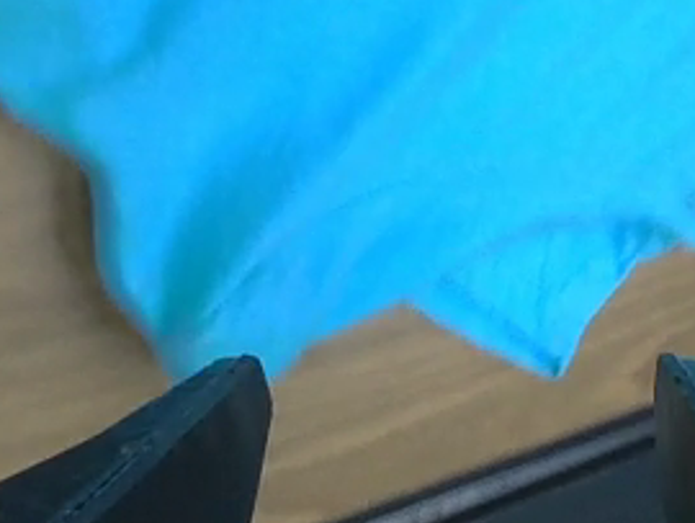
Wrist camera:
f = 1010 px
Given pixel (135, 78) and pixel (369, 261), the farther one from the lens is pixel (369, 261).
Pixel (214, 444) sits 13.0 centimeters from the camera.
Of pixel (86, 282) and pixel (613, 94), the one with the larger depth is pixel (613, 94).
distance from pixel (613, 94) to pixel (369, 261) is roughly 11.2 centimeters
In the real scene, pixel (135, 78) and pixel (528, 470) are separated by 21.1 centimeters, point to point.
